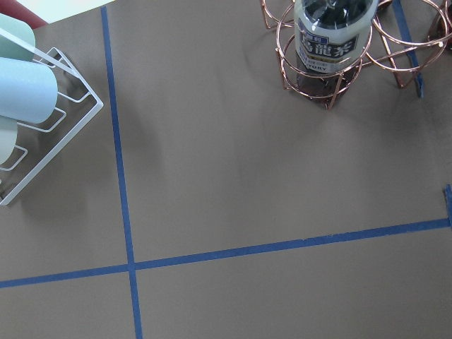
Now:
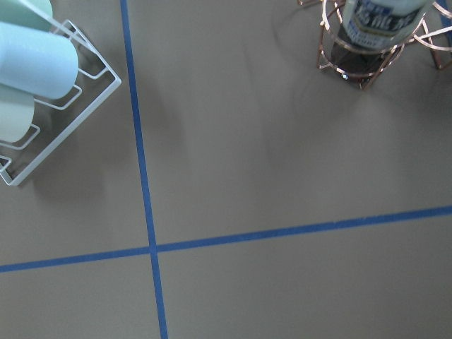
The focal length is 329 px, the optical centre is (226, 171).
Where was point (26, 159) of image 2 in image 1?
[15, 179]
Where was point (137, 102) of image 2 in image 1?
[117, 124]
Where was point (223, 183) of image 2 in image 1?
[198, 201]
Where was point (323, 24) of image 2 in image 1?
[277, 50]
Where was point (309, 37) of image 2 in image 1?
[278, 60]
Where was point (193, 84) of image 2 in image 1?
[169, 106]
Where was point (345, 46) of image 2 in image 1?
[299, 71]
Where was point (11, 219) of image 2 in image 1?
[0, 238]
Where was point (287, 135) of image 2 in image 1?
[258, 154]
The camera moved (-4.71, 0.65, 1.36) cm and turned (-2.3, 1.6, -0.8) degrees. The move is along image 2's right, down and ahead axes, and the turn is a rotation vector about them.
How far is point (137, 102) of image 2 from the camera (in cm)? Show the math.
Same point in image 1: (117, 124)
Lens distortion: small
Corrected for the turn = (117, 124) rotated by (2.3, -1.6, 0.8) degrees = (107, 108)
Shift in x = 107 - 137 = -30 px
Pixels from centre = 107 - 226 = -119 px
Depth = (focal length * move right - pixels from centre * move ahead) / shift = (329 * (-4.71) - (-119) * 1.36) / (-30) = (-1549.59 - (-161.84)) / (-30) = -1387.75 / (-30) = 46.3 cm
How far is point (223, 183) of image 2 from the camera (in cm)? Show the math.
Same point in image 1: (198, 201)
Lens distortion: small
Corrected for the turn = (198, 201) rotated by (2.3, -1.6, 0.8) degrees = (188, 187)
Shift in x = 188 - 223 = -35 px
Pixels from centre = 188 - 226 = -38 px
Depth = (focal length * move right - pixels from centre * move ahead) / shift = (329 * (-4.71) - (-38) * 1.36) / (-35) = (-1549.59 - (-51.68)) / (-35) = -1497.91 / (-35) = 42.8 cm
